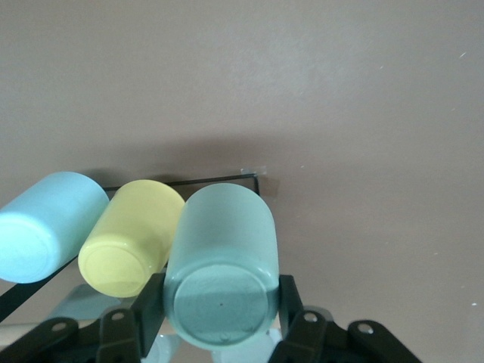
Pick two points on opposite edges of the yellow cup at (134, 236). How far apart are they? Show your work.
Actual size ≈ 10.0 cm
Endpoints: (100, 292), (166, 185)
Size in pixels = √((166 - 100)² + (292 - 185)²) = 126 px
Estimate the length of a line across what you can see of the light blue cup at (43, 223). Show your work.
Actual size ≈ 6.4 cm
Endpoints: (22, 194), (70, 259)
Size in pixels = √((70 - 22)² + (259 - 194)²) = 81 px
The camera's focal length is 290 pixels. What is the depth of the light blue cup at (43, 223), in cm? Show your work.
Distance from the camera = focal length · actual size / size in pixels = 290 · 6.4 / 81 = 22.9 cm
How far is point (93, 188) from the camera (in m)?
0.272
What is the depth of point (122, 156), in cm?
34.4
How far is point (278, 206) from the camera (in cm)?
35.9
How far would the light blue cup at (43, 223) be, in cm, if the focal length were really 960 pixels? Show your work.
Distance from the camera = focal length · actual size / size in pixels = 960 · 6.4 / 81 = 75.9 cm
